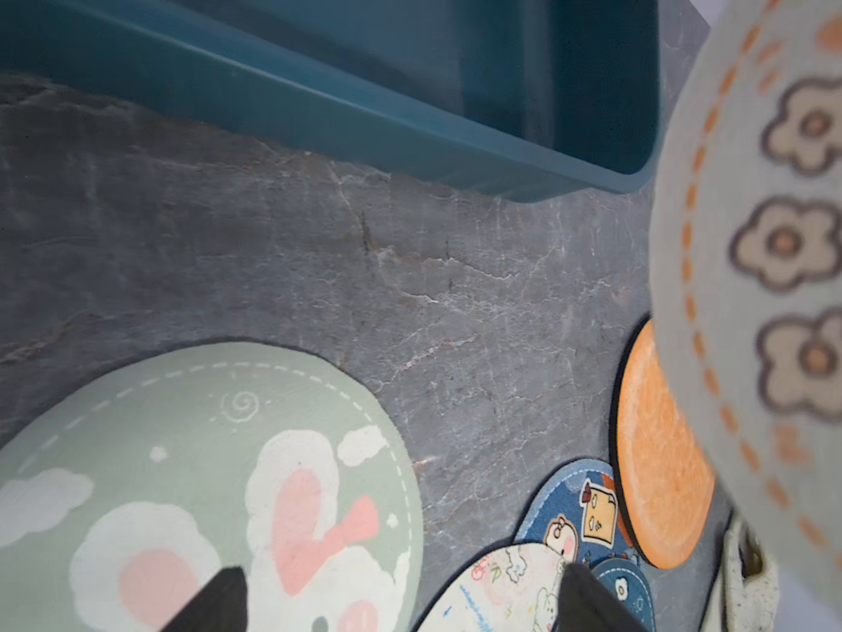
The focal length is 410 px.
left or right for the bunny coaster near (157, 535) left
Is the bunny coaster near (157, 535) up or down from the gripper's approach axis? down
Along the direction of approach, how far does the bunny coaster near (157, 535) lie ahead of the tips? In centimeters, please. 4.1
